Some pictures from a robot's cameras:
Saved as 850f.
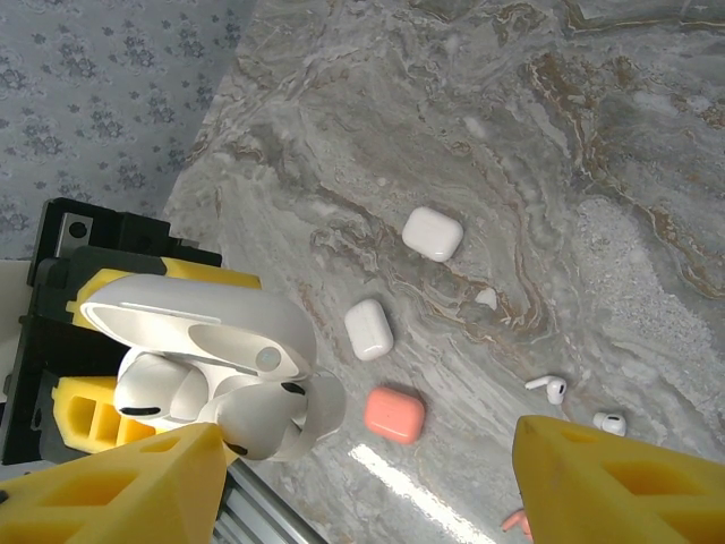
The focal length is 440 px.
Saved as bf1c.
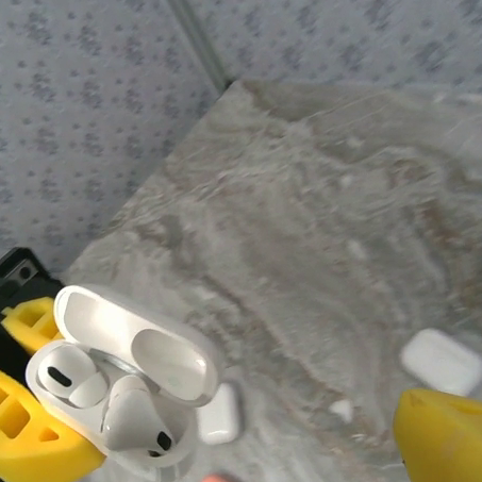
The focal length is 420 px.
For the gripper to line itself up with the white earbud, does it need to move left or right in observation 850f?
right
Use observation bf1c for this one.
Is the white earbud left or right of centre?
left
